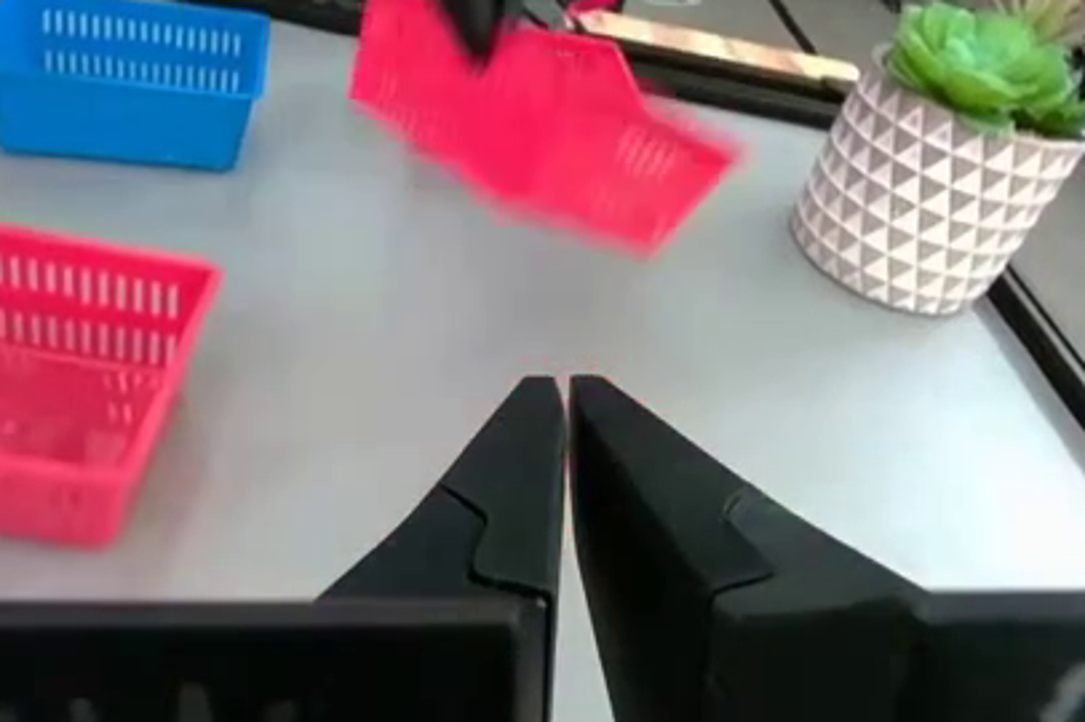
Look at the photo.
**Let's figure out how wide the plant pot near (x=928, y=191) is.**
About 12.0 centimetres, judging by the image.

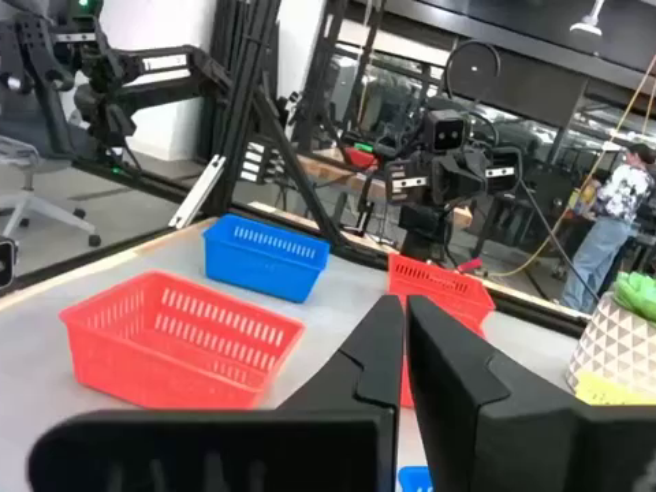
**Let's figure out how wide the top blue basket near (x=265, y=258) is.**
About 13.7 centimetres, judging by the image.

